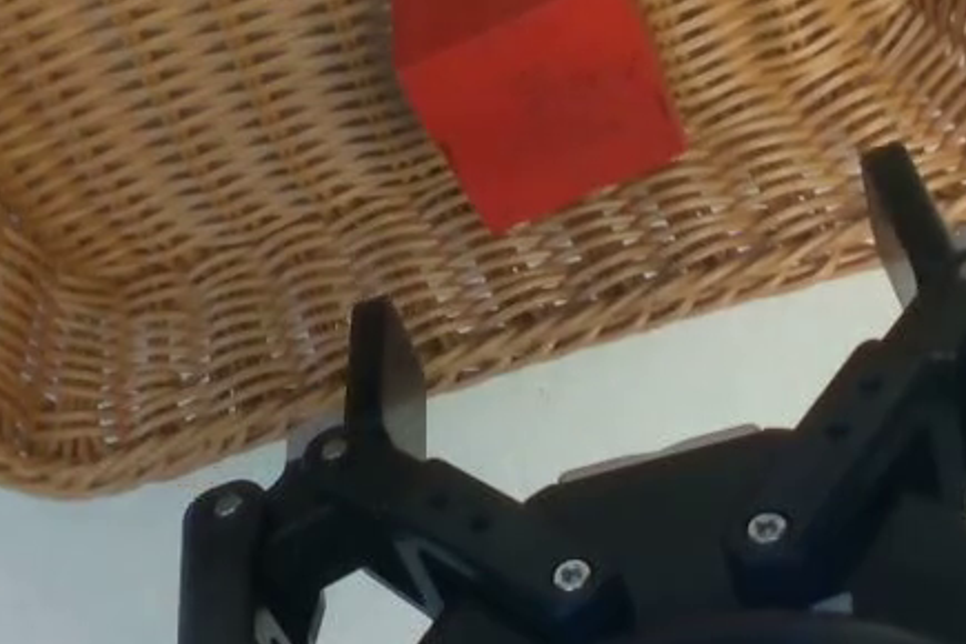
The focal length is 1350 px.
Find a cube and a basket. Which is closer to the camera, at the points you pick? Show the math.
Cube: pixel (531, 52), depth ≈ 28.3 cm
Basket: pixel (16, 214), depth ≈ 35.7 cm
Depths: 28.3 < 35.7
Closer: cube
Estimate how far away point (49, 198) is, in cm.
35.6
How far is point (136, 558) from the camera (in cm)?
47.2
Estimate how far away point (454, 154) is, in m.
0.30
